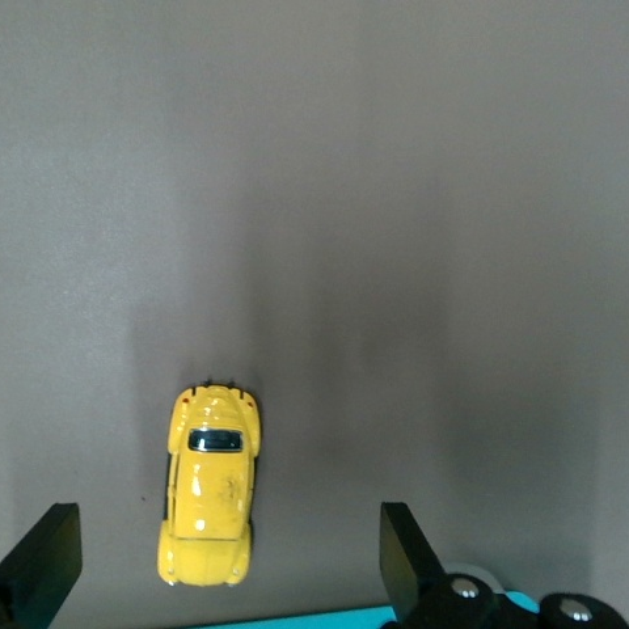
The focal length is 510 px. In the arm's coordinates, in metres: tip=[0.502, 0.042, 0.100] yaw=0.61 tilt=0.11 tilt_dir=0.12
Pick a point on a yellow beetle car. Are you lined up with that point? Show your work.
Yellow beetle car: pixel (214, 429)
Where the gripper would land: (225, 426)
Offset right in the picture ≈ -0.005 m
Offset up in the picture ≈ 0.000 m
Picture right, in the arm's axes = (cos(yaw), sin(yaw)) = (cos(0.61), sin(0.61)) = (0.820, 0.573)
Picture up, in the arm's axes = (-sin(yaw), cos(yaw)) = (-0.573, 0.820)
Move = offset right * picture right + offset up * picture up = -0.005 * (0.820, 0.573) + 0.000 * (-0.573, 0.820) = (-0.004, -0.003) m
Goal = tip + move = (0.502, 0.042) + (-0.004, -0.003) = (0.498, 0.039) m
Length of the move = sqrt((-0.004)^2 + (-0.003)^2) = 0.005 m
Lined up (within 0.02 m)? 0.005 < 0.02, so yes
